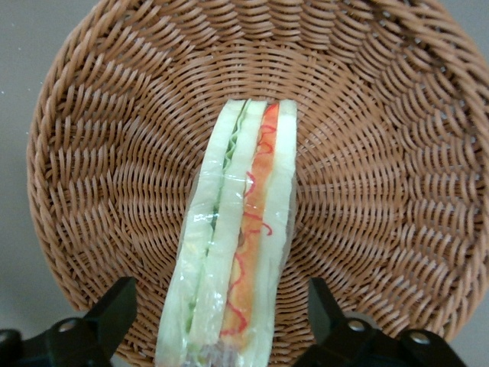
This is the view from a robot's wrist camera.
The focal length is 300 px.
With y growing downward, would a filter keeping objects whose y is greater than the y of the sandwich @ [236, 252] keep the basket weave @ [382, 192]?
No.

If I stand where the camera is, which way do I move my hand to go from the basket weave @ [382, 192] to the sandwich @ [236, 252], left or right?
Left.

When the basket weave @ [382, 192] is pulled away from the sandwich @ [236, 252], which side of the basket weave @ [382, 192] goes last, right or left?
Left.

